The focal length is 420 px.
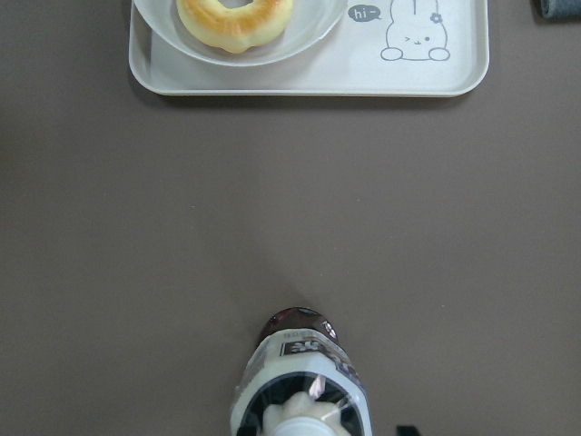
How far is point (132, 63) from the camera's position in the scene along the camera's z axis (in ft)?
1.181

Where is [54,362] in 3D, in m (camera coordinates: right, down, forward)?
(-0.198, 0.122, 0.348)

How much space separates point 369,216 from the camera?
35.7 centimetres

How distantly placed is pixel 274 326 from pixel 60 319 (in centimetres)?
18.3

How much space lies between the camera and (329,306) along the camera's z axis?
35.0 cm

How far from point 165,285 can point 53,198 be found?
0.124 metres

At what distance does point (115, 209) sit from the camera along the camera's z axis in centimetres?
36.0

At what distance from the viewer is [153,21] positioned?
0.353 m

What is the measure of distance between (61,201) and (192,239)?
118mm

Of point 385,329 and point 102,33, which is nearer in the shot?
point 385,329

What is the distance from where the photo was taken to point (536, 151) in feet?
1.184

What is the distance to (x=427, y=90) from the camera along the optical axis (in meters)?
0.365

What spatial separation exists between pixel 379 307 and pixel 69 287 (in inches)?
10.28

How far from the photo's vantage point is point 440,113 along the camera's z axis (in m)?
0.365

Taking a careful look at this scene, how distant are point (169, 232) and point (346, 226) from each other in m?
0.151

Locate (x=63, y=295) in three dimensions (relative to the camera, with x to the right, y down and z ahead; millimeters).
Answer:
(-193, 67, 354)

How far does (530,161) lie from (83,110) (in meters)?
0.391

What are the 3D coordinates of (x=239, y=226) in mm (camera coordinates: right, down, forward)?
(-45, 8, 358)

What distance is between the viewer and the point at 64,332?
1.151 ft
